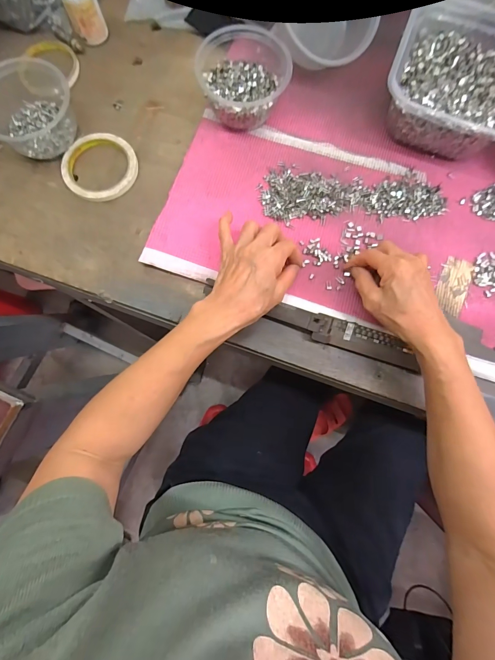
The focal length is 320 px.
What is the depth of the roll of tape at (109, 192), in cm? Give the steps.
Edges: (60, 167), (138, 167)
Real span: about 10.5 cm
Span in pixels = 138 - 60 = 78 px
Distance from the camera = focal length * real span / span in pixels = 320 * 10.5 / 78 = 43.1 cm
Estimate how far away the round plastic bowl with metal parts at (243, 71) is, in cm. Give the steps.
Edges: (243, 24), (243, 131)
Real span: about 13.9 cm
Span in pixels = 131 - 24 = 107 px
Distance from the camera = focal length * real span / span in pixels = 320 * 13.9 / 107 = 41.6 cm
